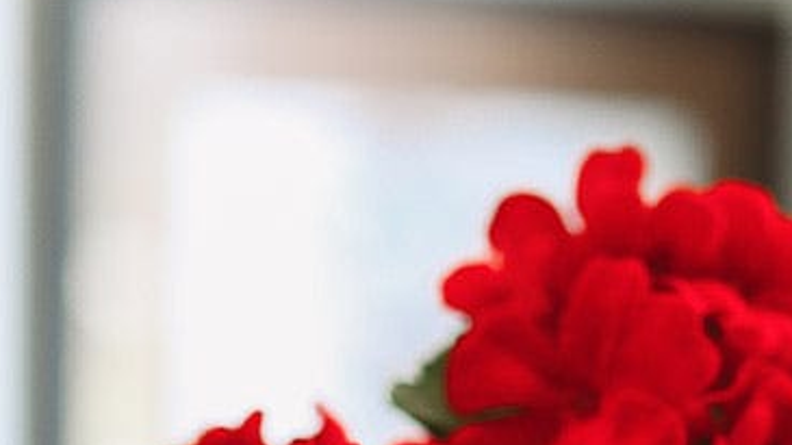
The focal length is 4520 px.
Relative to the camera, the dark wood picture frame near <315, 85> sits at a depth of 1.62 m.
